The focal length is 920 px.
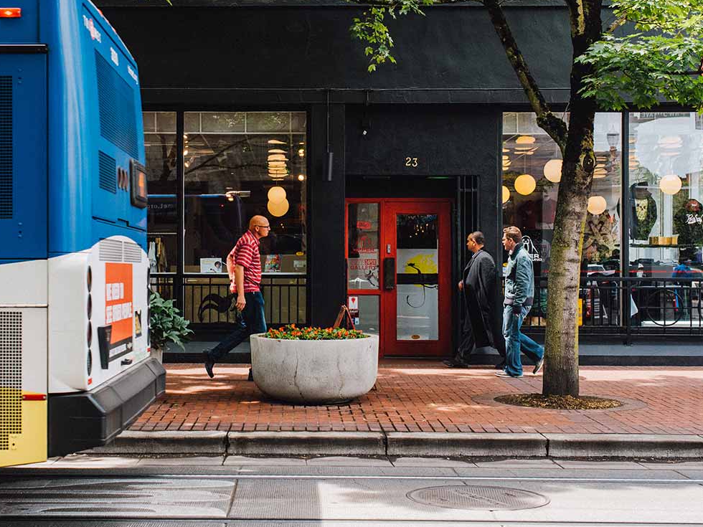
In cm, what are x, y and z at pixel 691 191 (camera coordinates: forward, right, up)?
(1446, 517, 111)

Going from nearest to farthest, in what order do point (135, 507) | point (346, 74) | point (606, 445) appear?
point (135, 507) → point (606, 445) → point (346, 74)

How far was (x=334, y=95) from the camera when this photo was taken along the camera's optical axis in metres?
13.4

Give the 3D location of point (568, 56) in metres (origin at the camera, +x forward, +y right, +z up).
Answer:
(13.71, 3.17, 3.05)

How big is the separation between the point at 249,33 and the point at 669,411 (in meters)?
7.66

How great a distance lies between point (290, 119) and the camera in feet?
45.1

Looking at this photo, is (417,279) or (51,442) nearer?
(51,442)

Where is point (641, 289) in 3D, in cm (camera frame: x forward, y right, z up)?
(1415, 433, -38)

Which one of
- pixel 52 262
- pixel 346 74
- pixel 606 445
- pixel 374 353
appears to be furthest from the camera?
pixel 346 74

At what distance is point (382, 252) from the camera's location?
45.9 feet

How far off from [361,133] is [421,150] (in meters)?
0.91

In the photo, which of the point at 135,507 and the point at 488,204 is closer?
the point at 135,507

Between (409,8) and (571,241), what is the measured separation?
427 centimetres

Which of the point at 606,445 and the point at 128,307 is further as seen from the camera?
the point at 606,445

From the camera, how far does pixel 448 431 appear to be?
8369 mm

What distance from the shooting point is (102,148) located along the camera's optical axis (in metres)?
5.67

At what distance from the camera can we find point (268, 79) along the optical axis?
43.7 ft

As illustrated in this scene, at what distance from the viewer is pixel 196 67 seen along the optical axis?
13223 millimetres

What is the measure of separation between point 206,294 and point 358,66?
4.04 metres

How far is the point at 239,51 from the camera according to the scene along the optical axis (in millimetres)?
13248

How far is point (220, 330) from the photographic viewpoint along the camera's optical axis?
13586mm

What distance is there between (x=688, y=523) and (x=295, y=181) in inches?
345

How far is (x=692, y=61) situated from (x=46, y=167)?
6623 millimetres
